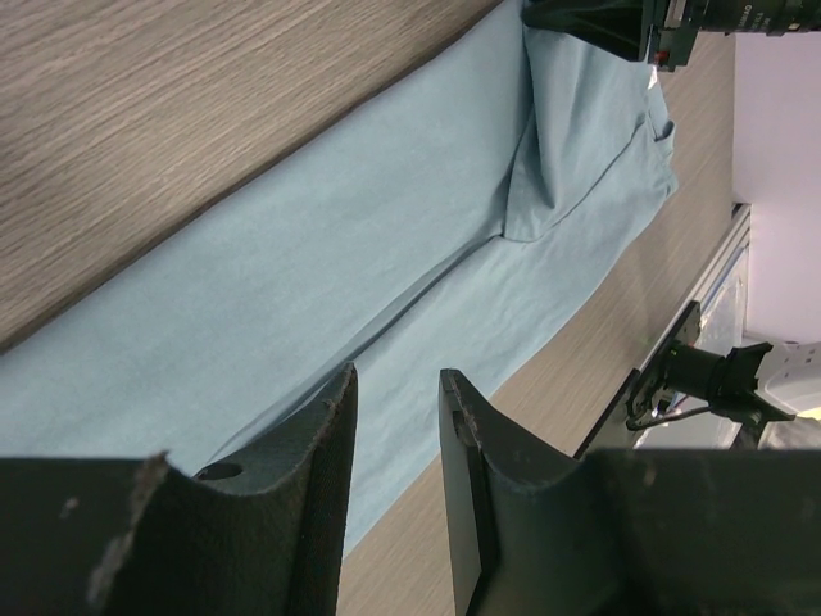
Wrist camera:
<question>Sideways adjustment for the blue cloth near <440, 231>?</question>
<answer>0.023 meters to the right</answer>
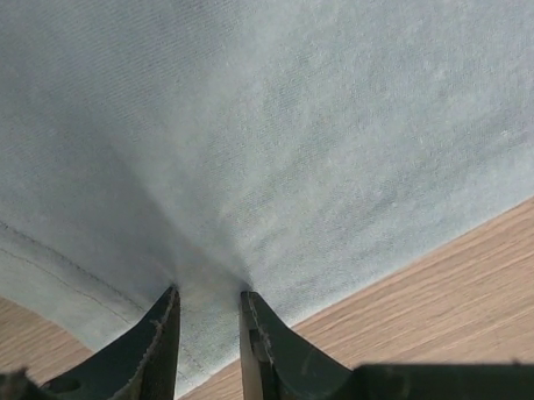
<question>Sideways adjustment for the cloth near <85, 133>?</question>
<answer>0.029 meters to the left</answer>
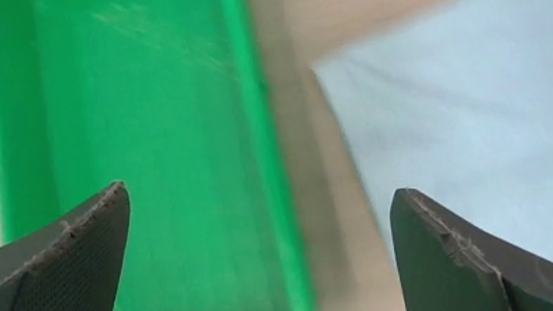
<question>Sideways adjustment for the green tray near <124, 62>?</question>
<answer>0.131 meters to the left</answer>
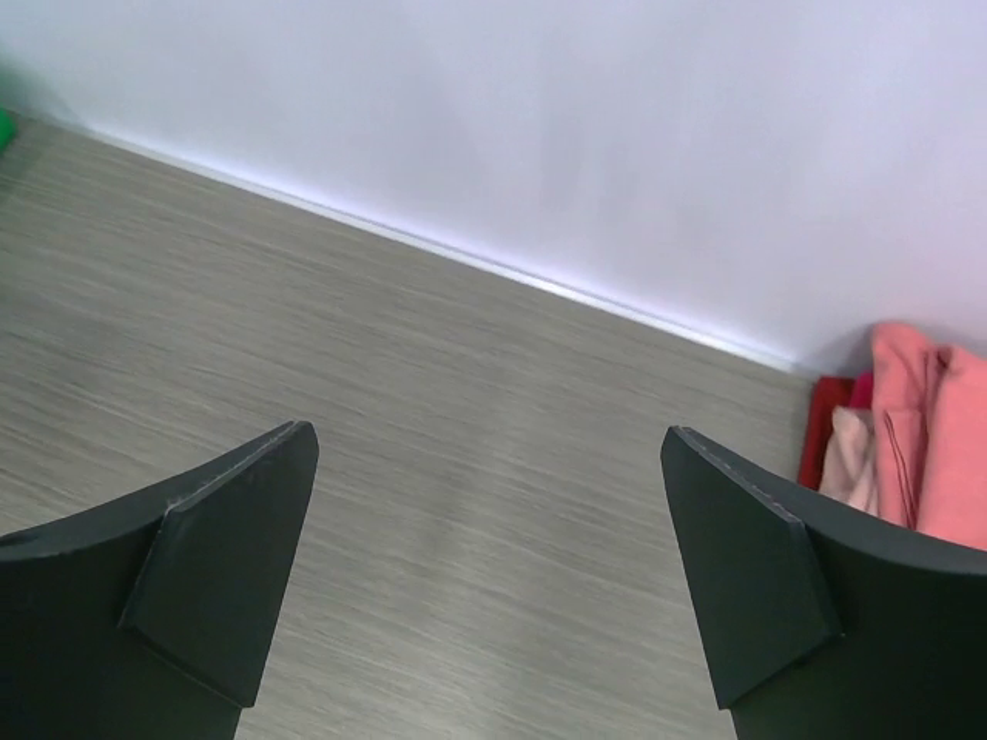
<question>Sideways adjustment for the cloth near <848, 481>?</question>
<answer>0.230 meters to the right</answer>
